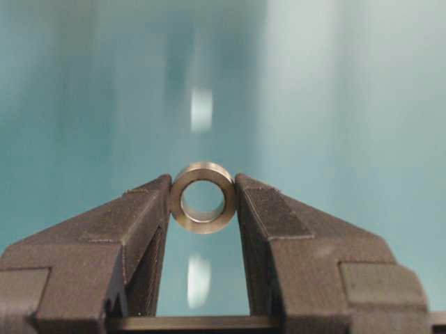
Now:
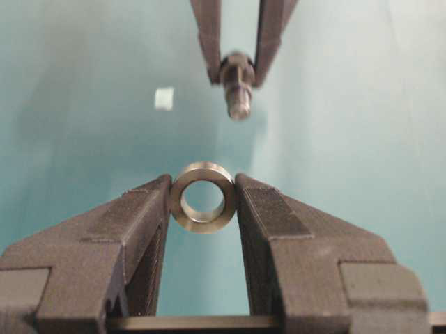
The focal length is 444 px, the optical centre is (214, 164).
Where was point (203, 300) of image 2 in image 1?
hidden
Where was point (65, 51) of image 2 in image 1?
out of view
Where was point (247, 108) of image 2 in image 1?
moved
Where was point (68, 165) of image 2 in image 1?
[120, 100]
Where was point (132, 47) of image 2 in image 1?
out of view
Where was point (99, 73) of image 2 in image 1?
out of view
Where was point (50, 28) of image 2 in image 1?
out of view
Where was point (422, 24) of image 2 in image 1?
out of view
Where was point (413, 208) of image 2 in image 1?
out of view
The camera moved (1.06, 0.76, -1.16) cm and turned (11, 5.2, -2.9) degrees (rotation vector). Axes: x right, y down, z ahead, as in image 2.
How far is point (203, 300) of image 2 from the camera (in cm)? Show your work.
Match in image 1: hidden, so can't triangulate
Depth ~ 25.0 cm
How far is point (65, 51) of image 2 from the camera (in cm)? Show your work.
Match in image 1: out of view, so can't triangulate
Depth ~ 31.0 cm
